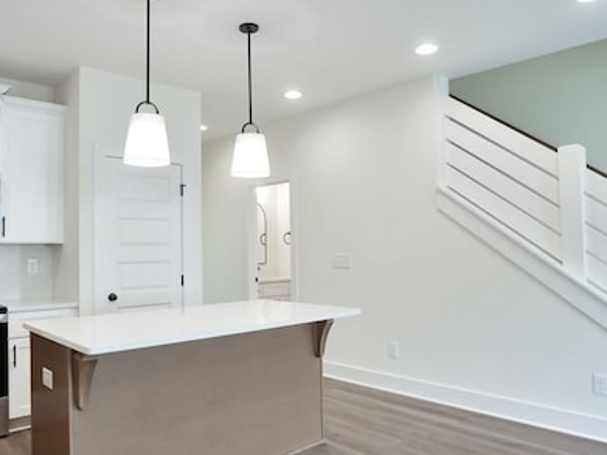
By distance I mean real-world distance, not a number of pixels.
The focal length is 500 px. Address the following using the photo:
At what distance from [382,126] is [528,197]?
1.39 metres

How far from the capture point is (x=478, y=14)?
327 centimetres

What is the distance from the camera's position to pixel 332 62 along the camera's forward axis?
3982mm

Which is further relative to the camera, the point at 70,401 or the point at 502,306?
the point at 502,306

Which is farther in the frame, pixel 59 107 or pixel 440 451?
pixel 59 107

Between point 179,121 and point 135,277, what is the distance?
1.43m

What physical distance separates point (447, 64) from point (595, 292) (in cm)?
202

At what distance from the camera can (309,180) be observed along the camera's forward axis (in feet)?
17.4

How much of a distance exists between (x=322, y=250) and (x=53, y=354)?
3185 mm

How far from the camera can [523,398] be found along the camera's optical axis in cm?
385

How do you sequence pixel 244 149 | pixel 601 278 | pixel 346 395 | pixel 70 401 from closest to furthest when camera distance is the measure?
pixel 70 401, pixel 244 149, pixel 601 278, pixel 346 395

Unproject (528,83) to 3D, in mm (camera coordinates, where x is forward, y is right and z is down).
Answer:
(4908, 2098, -1355)

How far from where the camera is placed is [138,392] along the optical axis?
8.06 ft

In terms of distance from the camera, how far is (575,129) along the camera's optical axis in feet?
15.1

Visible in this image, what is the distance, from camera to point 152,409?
251 cm

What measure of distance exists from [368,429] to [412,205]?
6.25 ft

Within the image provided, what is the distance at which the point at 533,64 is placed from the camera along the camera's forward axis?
4.87 m

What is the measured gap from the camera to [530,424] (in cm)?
377

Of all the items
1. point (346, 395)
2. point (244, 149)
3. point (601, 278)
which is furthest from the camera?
point (346, 395)

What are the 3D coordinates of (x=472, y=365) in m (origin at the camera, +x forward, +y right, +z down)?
(4.11, 1.34, 1.11)

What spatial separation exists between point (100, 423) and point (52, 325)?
553mm

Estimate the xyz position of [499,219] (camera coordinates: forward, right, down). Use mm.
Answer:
(4101, 1536, -60)

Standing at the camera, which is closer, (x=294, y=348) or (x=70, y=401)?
(x=70, y=401)
